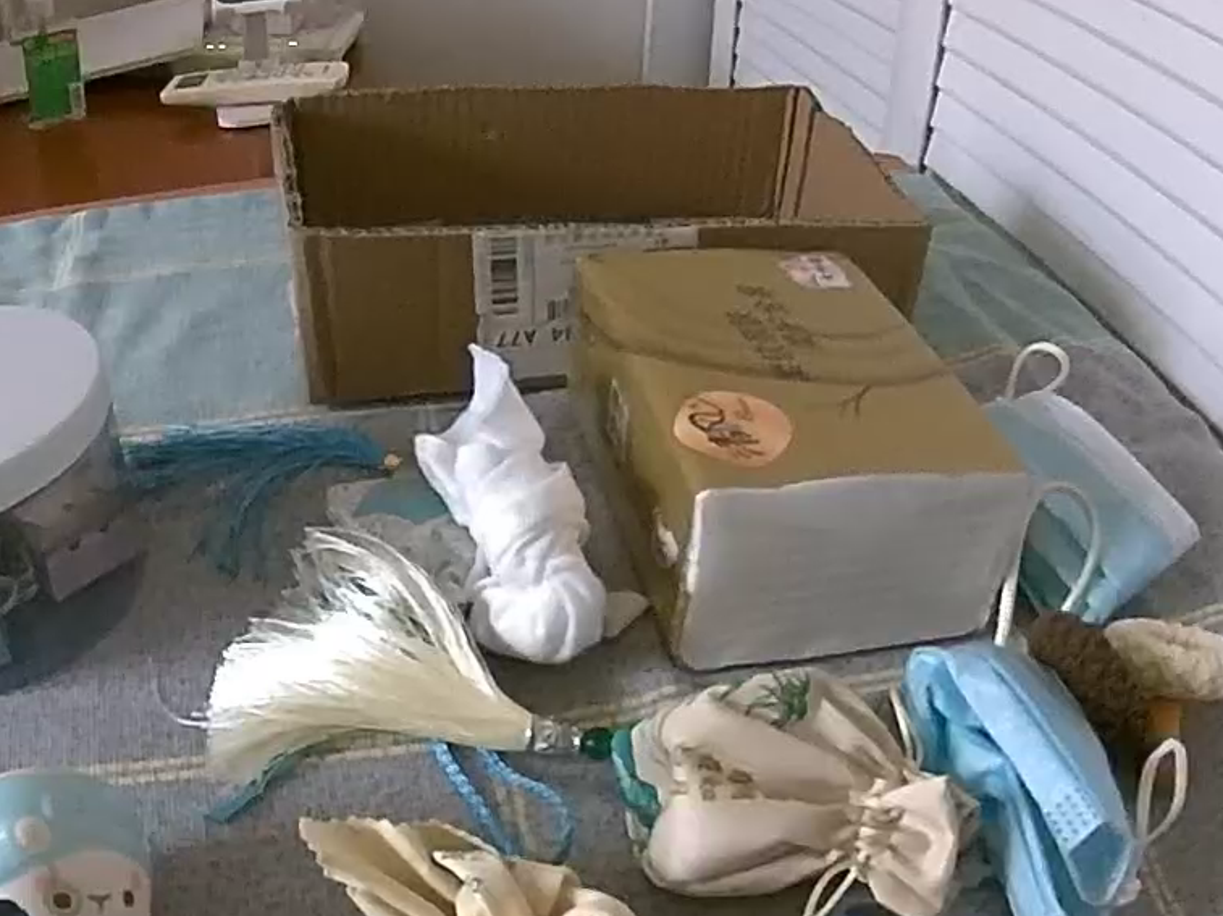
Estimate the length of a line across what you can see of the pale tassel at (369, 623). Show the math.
Physical span ≈ 5.3 cm
Edge pixels: (359, 534), (382, 731)
Span in the image = √((382 - 359)² + (731 - 534)²) = 198 px
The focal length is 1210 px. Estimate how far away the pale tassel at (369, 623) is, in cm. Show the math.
Depth = focal length · physical span / span in the image = 1210 · 5.3 / 198 = 32.4 cm
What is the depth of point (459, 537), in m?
0.326
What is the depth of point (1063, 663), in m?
0.273
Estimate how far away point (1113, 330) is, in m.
0.486
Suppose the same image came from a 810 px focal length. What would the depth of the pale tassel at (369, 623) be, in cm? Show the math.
Depth = focal length · physical span / span in the image = 810 · 5.3 / 198 = 21.7 cm
